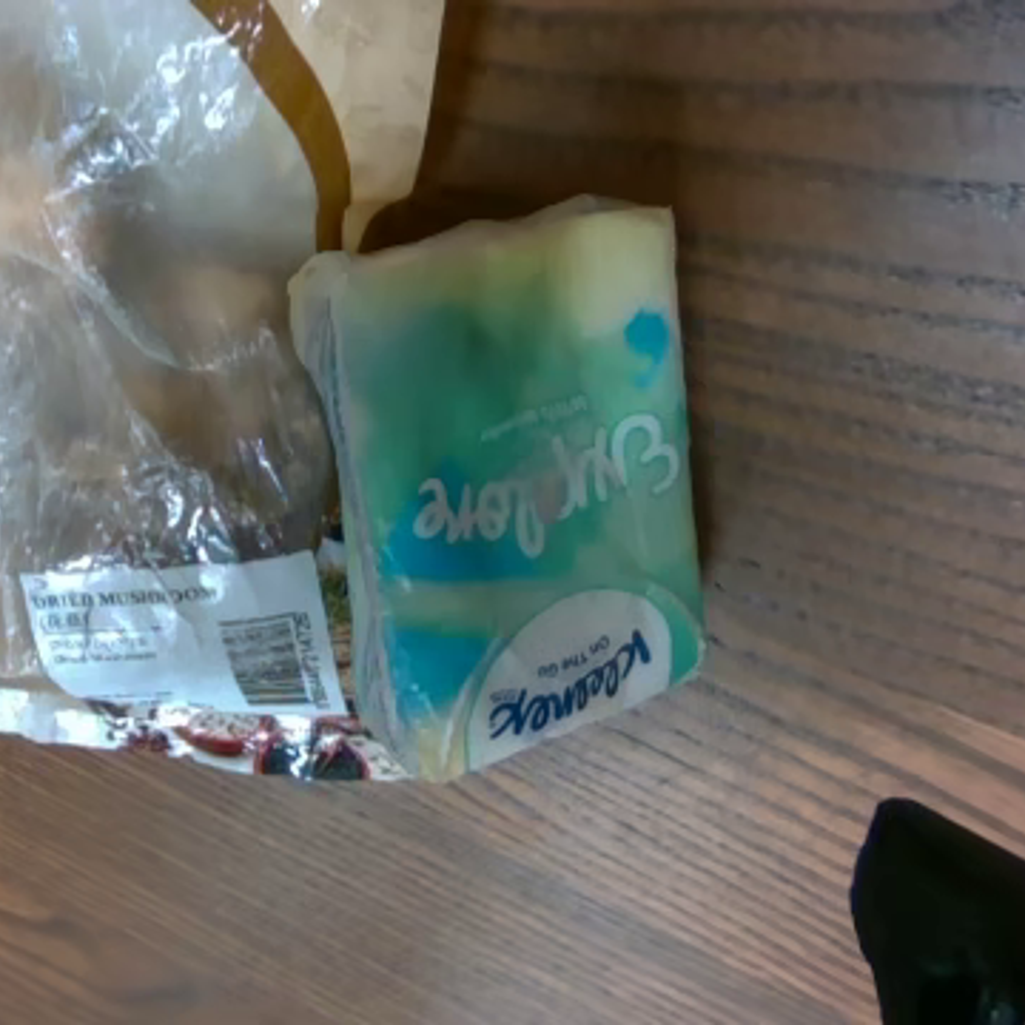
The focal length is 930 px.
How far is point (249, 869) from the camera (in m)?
0.22
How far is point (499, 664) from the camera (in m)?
0.13
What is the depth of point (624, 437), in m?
0.13
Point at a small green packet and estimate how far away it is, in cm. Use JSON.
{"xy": [488, 340], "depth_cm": 11.7}
